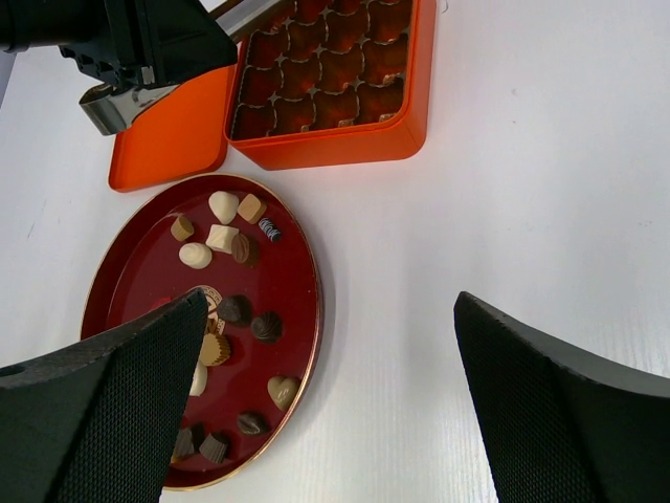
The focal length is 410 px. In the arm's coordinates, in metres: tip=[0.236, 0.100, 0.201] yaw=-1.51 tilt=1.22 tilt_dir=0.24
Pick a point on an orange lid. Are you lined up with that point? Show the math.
Orange lid: at (175, 141)
Spot straight below the gripper: (442, 342)
Gap right in the picture ≈ -0.308 m
Gap up in the picture ≈ 0.252 m
Picture right, in the arm's axes = (cos(yaw), sin(yaw)) = (cos(-1.51), sin(-1.51)) = (0.061, -0.998)
Picture up, in the arm's axes = (-sin(yaw), cos(yaw)) = (0.998, 0.061)
Move = gap right × picture right + gap up × picture up = -0.308 × (0.061, -0.998) + 0.252 × (0.998, 0.061) = (0.233, 0.323) m
New position = tip + move = (0.236, 0.100) + (0.233, 0.323) = (0.469, 0.423) m
Distance to move = √(0.233² + 0.323²) = 0.398 m
Lined up (within 0.02 m)? 0.398 ≥ 0.02, so no
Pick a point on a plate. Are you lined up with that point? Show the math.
Plate: at (140, 275)
Spot straight below the gripper: (442, 342)
Gap right in the picture ≈ -0.338 m
Gap up in the picture ≈ 0.087 m
Picture right, in the arm's axes = (cos(yaw), sin(yaw)) = (cos(-1.51), sin(-1.51)) = (0.061, -0.998)
Picture up, in the arm's axes = (-sin(yaw), cos(yaw)) = (0.998, 0.061)
Move = gap right × picture right + gap up × picture up = -0.338 × (0.061, -0.998) + 0.087 × (0.998, 0.061) = (0.066, 0.343) m
New position = tip + move = (0.236, 0.100) + (0.066, 0.343) = (0.302, 0.443) m
Distance to move = √(0.066² + 0.343²) = 0.349 m
Lined up (within 0.02 m)? 0.349 ≥ 0.02, so no
